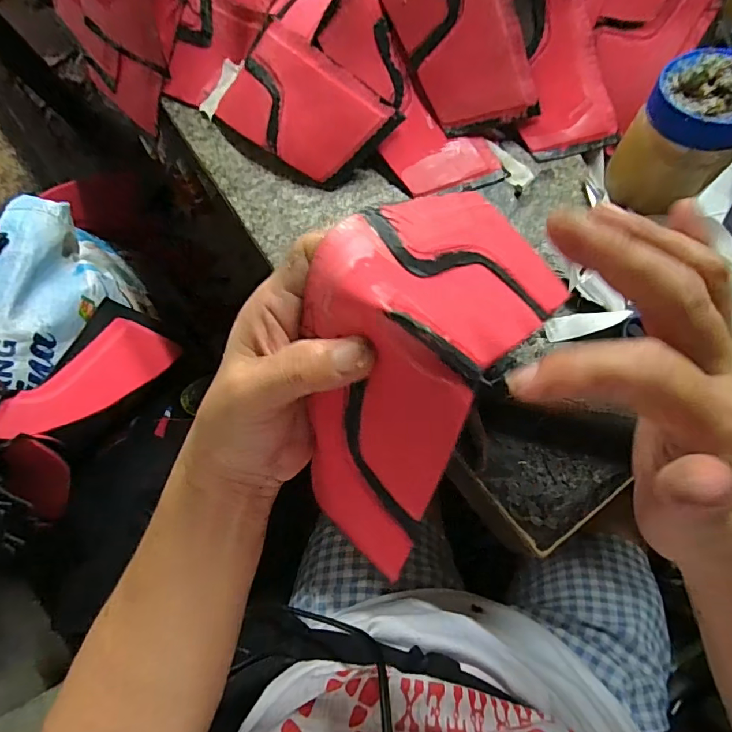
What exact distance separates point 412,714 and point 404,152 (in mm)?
402

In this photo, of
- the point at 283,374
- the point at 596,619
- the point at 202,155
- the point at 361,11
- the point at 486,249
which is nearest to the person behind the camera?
the point at 283,374

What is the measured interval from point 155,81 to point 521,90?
30.1 cm

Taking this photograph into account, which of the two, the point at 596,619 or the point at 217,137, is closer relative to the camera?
the point at 217,137

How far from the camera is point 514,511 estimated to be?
31.2cm

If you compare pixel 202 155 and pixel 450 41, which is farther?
pixel 202 155

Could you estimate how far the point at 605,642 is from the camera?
433mm

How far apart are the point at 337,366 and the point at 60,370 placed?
39.6 cm

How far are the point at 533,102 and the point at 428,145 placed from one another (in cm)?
9.0

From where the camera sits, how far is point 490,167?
1.246ft

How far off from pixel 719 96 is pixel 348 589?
1.611 ft

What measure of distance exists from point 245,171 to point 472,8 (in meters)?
0.20

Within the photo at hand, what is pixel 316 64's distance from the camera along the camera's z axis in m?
0.36

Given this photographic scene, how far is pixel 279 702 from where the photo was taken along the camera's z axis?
31.2cm

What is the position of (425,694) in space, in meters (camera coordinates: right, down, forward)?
(0.040, 0.215, 0.284)

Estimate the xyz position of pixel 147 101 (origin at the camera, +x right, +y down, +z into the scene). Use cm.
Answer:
(-18.5, -22.3, 41.7)

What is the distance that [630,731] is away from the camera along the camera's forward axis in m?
0.33

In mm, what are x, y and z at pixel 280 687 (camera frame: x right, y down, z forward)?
(-63, 243, 333)

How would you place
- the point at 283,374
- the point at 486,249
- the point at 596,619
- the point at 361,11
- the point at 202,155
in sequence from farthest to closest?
1. the point at 596,619
2. the point at 202,155
3. the point at 361,11
4. the point at 486,249
5. the point at 283,374

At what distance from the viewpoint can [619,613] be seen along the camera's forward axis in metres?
0.45

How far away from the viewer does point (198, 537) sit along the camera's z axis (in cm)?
23.0

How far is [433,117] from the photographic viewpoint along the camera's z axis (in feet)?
1.23
